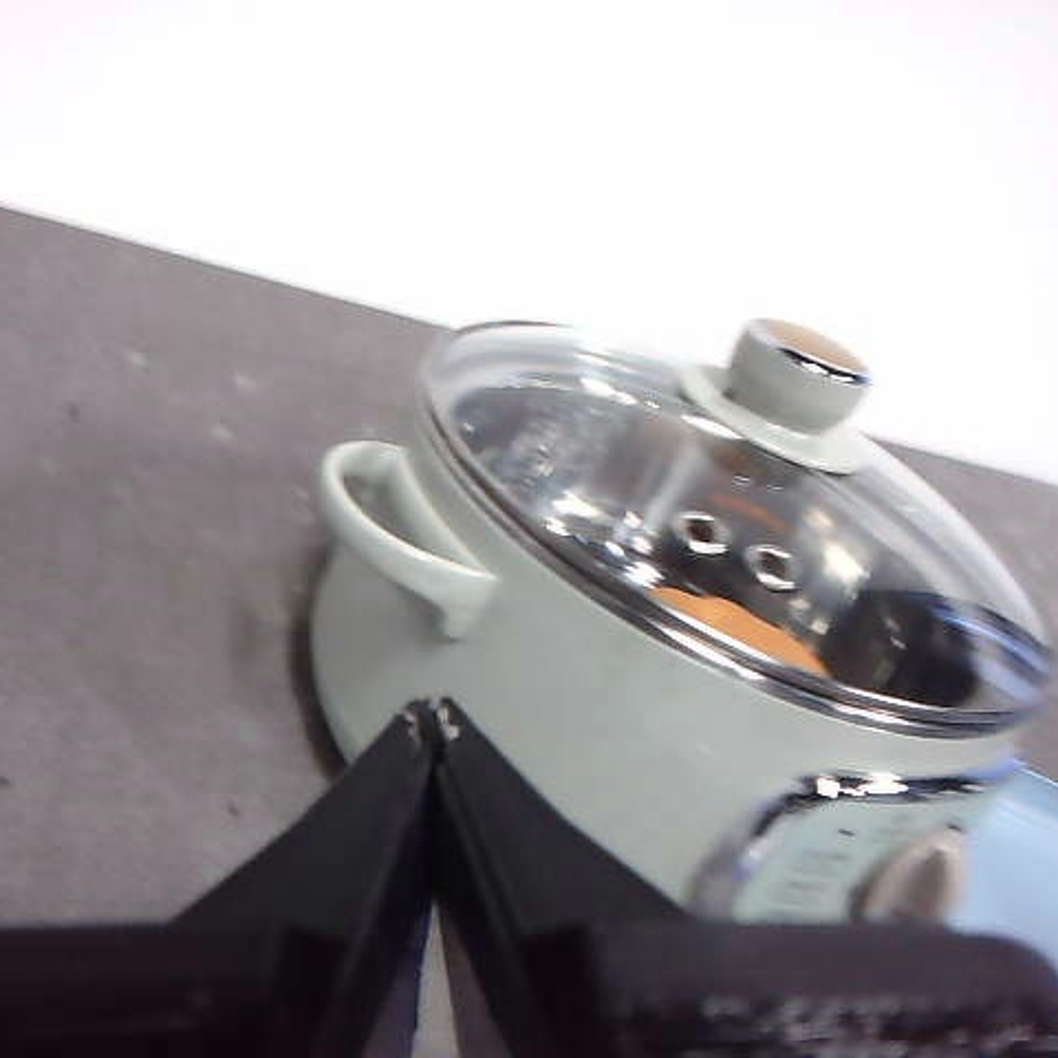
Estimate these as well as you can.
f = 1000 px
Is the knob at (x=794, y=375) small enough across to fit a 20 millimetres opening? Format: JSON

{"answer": false}

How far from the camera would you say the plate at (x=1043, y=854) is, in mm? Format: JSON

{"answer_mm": 483}

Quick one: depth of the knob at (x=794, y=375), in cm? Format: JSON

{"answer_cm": 32.2}

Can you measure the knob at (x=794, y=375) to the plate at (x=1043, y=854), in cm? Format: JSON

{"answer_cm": 31.6}

